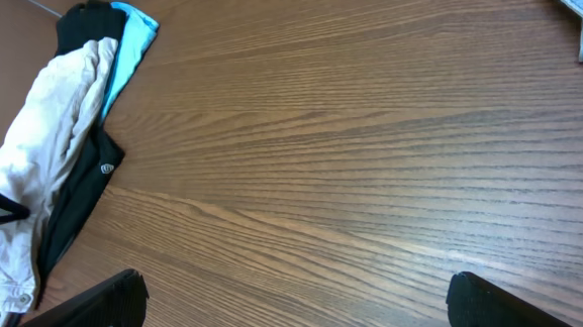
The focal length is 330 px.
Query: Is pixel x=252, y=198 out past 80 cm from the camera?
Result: no
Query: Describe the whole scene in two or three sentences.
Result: The view looks down on a mostly bare brown surface with a wood grain. A bunch of white, black and blue fabric lies along the left side, and a small bit of something blue shows at the top right corner. Two dark gripper tips poke in at the bottom corners.
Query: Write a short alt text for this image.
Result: White, black and blue cloth items lie at the left edge of a wood-grain surface, seen from between two dark gripper tips.
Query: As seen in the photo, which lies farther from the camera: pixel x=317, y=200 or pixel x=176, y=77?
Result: pixel x=176, y=77
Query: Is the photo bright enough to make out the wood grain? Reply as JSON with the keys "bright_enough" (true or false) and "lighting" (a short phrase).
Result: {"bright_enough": true, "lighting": "fairly even, with a soft sheen toward the lower right"}
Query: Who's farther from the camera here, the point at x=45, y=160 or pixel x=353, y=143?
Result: point at x=45, y=160
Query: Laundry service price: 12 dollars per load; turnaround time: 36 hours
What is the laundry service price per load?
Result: The laundry service price is 12 dollars per load.
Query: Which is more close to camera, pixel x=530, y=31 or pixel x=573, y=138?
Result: pixel x=573, y=138
